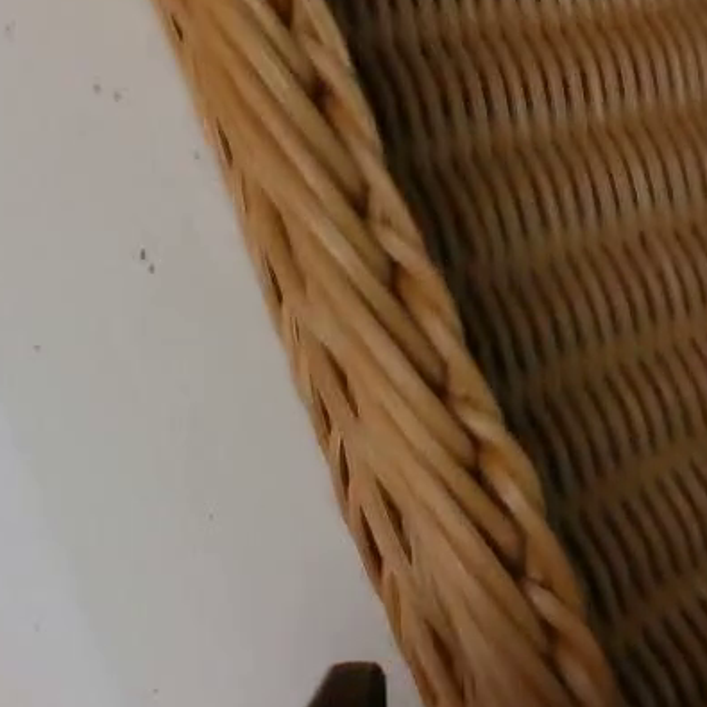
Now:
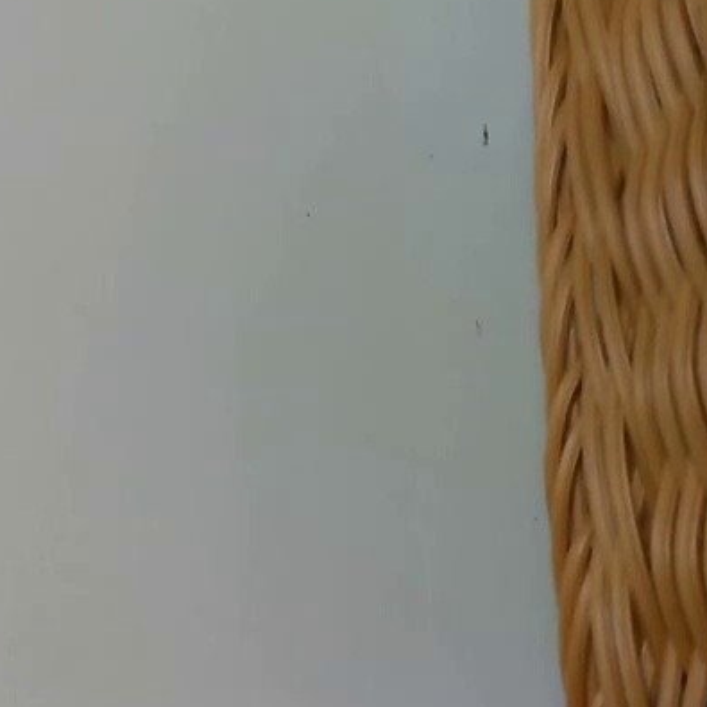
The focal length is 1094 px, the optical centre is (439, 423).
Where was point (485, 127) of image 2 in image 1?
out of view
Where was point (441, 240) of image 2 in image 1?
out of view
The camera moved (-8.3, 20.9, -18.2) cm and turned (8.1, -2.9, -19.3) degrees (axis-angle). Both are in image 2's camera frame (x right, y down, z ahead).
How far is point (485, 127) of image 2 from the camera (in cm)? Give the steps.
Match in image 1: out of view, so can't triangulate
Depth by eye ≈ 31.8 cm
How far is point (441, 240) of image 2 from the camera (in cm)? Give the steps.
Match in image 1: out of view, so can't triangulate
Depth by eye ≈ 30.3 cm
